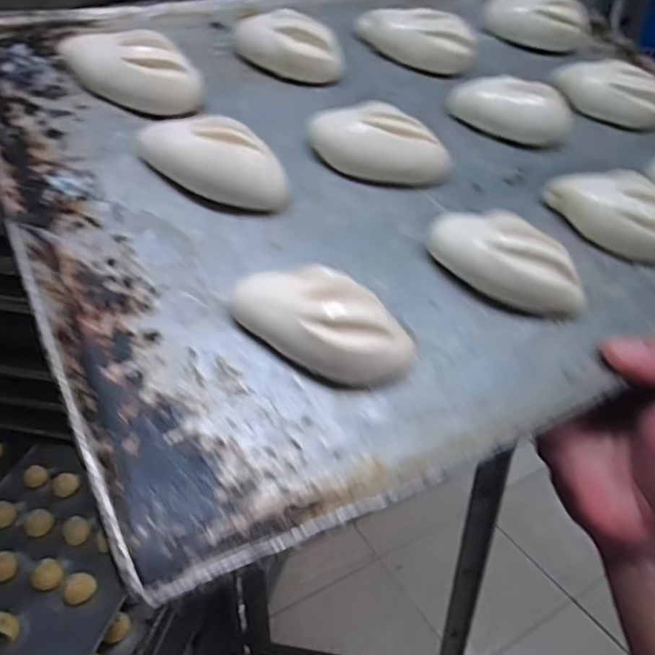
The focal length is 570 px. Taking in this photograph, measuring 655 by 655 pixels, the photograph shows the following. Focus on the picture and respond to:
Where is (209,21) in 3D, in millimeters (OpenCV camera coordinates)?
(-76, -197, 367)

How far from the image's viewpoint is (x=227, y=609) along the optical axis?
4.054ft

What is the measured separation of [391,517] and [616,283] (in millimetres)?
1419

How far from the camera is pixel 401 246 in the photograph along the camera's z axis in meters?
0.282

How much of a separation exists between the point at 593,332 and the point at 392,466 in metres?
0.125

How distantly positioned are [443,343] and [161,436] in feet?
0.412

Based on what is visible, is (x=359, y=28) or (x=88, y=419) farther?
(x=359, y=28)

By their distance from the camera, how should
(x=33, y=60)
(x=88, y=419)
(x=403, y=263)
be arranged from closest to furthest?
(x=88, y=419)
(x=403, y=263)
(x=33, y=60)

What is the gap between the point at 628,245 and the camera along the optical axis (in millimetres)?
296

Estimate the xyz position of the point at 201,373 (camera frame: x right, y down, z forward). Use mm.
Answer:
(-49, 18, 225)

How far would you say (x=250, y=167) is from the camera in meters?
0.270

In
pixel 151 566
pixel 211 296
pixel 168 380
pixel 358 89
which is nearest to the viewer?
pixel 151 566

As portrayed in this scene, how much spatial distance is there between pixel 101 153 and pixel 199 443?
6.32 inches

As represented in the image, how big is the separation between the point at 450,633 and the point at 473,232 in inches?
48.58

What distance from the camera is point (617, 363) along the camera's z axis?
0.253 m

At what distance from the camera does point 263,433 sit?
0.704ft

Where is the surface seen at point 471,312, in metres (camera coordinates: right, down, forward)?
(0.066, -0.007, 0.266)

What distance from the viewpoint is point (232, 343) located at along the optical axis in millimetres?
235

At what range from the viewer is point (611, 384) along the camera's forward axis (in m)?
0.249

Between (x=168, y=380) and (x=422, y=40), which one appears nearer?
(x=168, y=380)

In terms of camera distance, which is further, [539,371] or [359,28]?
[359,28]

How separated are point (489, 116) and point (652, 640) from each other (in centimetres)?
29.8

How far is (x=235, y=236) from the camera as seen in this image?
27.1cm
